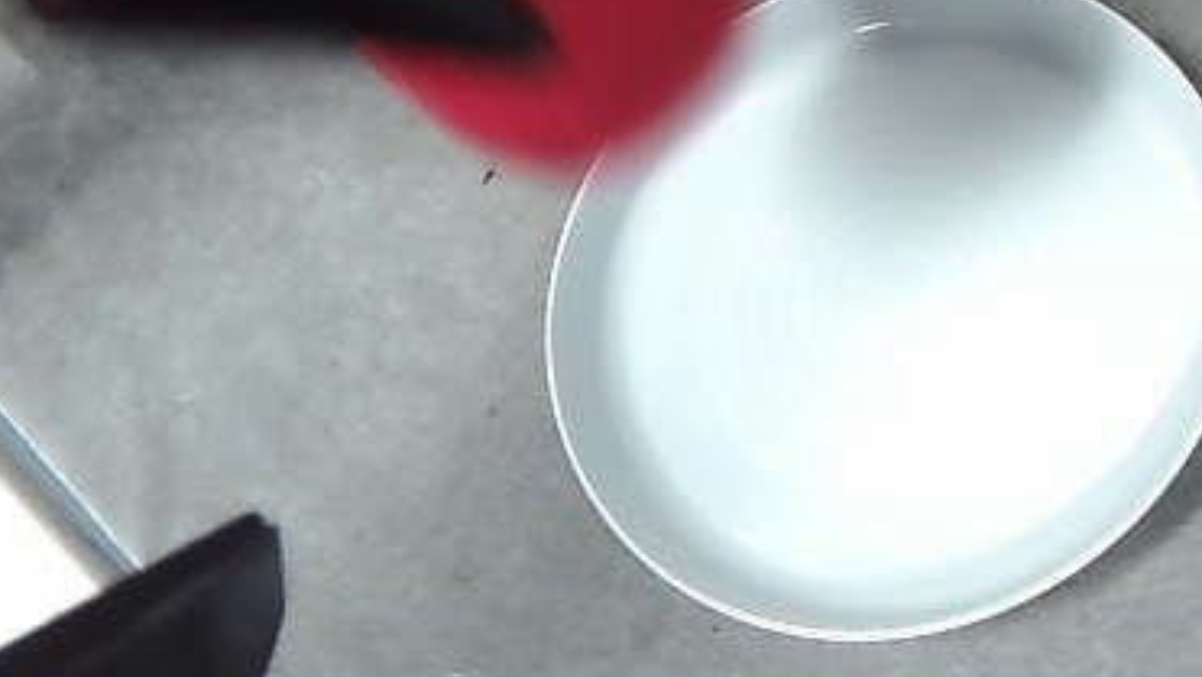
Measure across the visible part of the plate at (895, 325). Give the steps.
Physical size ≈ 18.4 cm
Edge pixels: (647, 562), (1161, 49)
Size in the image = sqrt((1161 - 647)^2 + (562 - 49)^2) = 726 px
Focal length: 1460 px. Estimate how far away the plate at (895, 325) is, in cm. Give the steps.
Depth = focal length * physical size / size in the image = 1460 * 18.4 / 726 = 37.0 cm
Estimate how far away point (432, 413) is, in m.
0.418
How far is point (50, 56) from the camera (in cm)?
53.4
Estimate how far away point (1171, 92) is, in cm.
37.1
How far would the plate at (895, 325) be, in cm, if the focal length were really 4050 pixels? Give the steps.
Depth = focal length * physical size / size in the image = 4050 * 18.4 / 726 = 102.6 cm
